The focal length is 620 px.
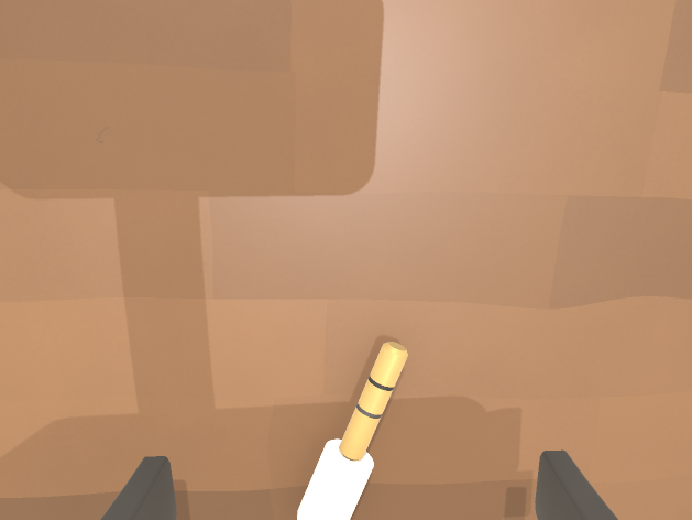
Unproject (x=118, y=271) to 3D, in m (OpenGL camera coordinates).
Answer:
(-0.051, -0.003, -0.138)

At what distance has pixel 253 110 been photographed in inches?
5.19

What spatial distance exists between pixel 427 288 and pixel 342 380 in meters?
0.031

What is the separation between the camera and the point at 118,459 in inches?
5.92

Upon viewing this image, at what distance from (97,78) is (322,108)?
0.153 ft

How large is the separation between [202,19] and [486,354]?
10.0 centimetres

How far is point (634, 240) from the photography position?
0.149m

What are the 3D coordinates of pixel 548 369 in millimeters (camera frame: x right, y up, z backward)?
(51, -28, -156)

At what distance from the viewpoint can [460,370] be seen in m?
0.153

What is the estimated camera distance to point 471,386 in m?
0.155

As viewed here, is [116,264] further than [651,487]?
No

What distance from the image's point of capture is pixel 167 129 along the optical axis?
0.430 feet

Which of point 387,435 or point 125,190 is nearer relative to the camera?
point 125,190

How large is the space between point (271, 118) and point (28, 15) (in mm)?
51

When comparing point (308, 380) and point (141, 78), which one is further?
point (308, 380)

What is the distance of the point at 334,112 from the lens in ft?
0.439

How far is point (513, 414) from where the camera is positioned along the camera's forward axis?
0.519 feet
